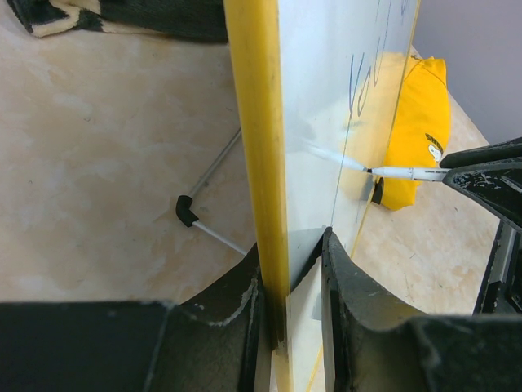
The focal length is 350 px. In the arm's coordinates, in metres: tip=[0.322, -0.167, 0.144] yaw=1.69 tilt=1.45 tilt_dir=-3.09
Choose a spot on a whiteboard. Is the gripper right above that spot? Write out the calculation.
Whiteboard: pixel (345, 38)
Going straight down, the gripper lands at: (297, 241)
Gap right in the picture ≈ -0.025 m (measured in the arm's xy plane; from this camera angle, the point appears right of the landing spot)
Gap up in the picture ≈ 0.028 m
Picture right, in the arm's axes = (cos(yaw), sin(yaw)) = (cos(1.69), sin(1.69)) = (-0.119, 0.993)
Picture up, in the arm's axes = (-sin(yaw), cos(yaw)) = (-0.993, -0.119)
Move = gap right × picture right + gap up × picture up = -0.025 × (-0.119, 0.993) + 0.028 × (-0.993, -0.119) = (-0.025, -0.028) m
Goal = tip + move = (0.322, -0.167) + (-0.025, -0.028) = (0.297, -0.195) m
Distance to move = √((-0.025)² + (-0.028)²) = 0.038 m
Lined up (within 0.02 m)? 0.038 ≥ 0.02, so no
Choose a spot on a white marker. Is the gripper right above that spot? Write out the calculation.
White marker: pixel (412, 173)
Going straight down, the gripper lands at: (297, 241)
Gap right in the picture ≈ 0.110 m
Gap up in the picture ≈ 0.090 m
Picture right, in the arm's axes = (cos(yaw), sin(yaw)) = (cos(1.69), sin(1.69)) = (-0.119, 0.993)
Picture up, in the arm's axes = (-sin(yaw), cos(yaw)) = (-0.993, -0.119)
Move = gap right × picture right + gap up × picture up = 0.110 × (-0.119, 0.993) + 0.090 × (-0.993, -0.119) = (-0.102, 0.099) m
Goal = tip + move = (0.322, -0.167) + (-0.102, 0.099) = (0.220, -0.068) m
Distance to move = √((-0.102)² + 0.099²) = 0.142 m
Lined up (within 0.02 m)? 0.142 ≥ 0.02, so no
